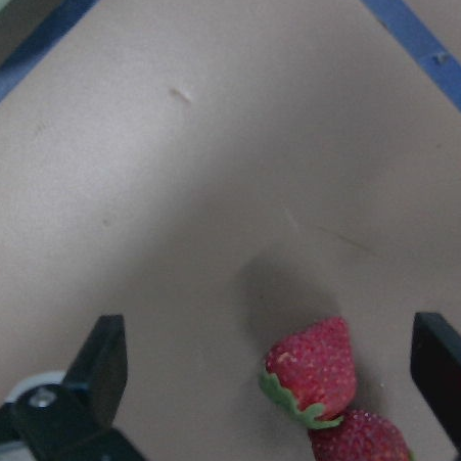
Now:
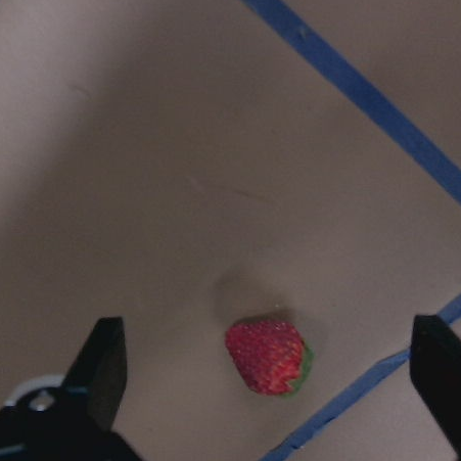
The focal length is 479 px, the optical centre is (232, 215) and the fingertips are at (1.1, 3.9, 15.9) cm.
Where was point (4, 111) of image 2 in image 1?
[94, 108]
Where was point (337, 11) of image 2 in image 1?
out of view
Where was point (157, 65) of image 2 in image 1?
[271, 76]
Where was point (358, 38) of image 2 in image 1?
out of view
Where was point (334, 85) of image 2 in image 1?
out of view
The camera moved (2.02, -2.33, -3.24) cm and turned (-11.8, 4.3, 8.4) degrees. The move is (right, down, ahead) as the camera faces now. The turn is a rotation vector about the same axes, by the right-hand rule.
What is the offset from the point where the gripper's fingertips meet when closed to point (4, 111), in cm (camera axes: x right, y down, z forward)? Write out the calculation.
Match in image 1: (94, 108)
Lens distortion: small
With the camera's turn undone = (94, 108) rotated by (11.8, -4.3, -8.4) degrees = (20, 21)
Disparity in y = 21 - 111 = -90 px
Pixels from centre = 21 - 215 = -194 px
Depth = (focal length * move down - pixels from centre * move ahead) / disparity = (479 * (-2.33) - (-194) * (-3.24)) / (-90) = (-1116.07 - 628.56) / (-90) = -1744.63 / (-90) = 19.4 cm
Right of the camera = (x - centre x) * depth / focal length = (4 - 232) * 19.4 / 479 = -9.2 cm
Down from the camera = (y - centre y) * depth / focal length = (111 - 215) * 19.4 / 479 = -4.2 cm
Offset = (right, down, depth) - fingertips = (-9.2, -4.2, 19.4) - (1.1, 3.9, 15.9) = (-10.3, -8.1, 3.5) cm
Is that point where the fingertips would close? no
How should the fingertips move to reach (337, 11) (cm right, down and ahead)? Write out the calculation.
Match in image 1: out of view, so can't triangulate
Estimated depth: about 17.7 cm
Right of the camera = (x - centre x) * depth / focal length = (337 - 232) * 17.7 / 479 = 3.9 cm
Down from the camera = (y - centre y) * depth / focal length = (11 - 215) * 17.7 / 479 = -7.5 cm
Offset = (right, down, depth) - fingertips = (3.9, -7.5, 17.7) - (1.1, 3.9, 15.9) = (2.8, -11.4, 1.8) cm
Is that point where the fingertips would close? no
